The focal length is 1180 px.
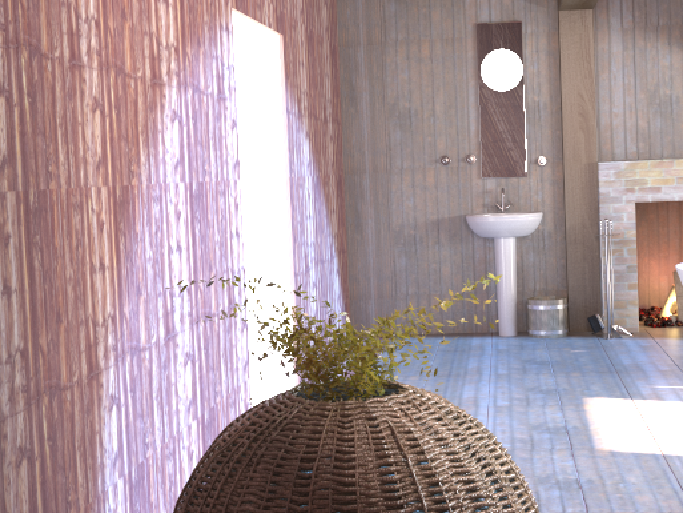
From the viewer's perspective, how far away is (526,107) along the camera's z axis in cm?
911

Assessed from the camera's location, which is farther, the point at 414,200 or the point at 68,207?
the point at 414,200

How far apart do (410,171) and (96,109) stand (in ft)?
18.1

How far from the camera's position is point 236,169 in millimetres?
5840

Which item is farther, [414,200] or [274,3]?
[414,200]

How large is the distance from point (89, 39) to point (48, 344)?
1062 millimetres

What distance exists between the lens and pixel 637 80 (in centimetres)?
899

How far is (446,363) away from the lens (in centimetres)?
792

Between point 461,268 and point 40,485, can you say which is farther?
point 461,268

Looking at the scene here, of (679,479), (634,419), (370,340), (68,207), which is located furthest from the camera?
(634,419)

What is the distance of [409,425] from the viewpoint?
274 centimetres

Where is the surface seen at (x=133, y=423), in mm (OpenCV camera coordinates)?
(-738, 591, 4219)

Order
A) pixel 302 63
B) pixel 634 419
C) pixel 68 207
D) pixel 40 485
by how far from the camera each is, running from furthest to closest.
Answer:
pixel 302 63 > pixel 634 419 > pixel 68 207 > pixel 40 485

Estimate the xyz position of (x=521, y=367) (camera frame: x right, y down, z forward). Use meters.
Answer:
(1.16, 0.71, 7.62)

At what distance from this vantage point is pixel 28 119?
11.1 ft

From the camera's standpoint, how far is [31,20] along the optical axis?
3.43 metres

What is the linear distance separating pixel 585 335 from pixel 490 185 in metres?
1.36

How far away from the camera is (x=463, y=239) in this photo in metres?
9.26

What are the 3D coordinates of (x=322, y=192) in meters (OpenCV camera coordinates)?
(-0.13, -0.45, 8.33)

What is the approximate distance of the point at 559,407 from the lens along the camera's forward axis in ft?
20.7

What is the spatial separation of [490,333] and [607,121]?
187 cm

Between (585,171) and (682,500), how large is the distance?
15.8 feet

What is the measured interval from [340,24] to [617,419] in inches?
176
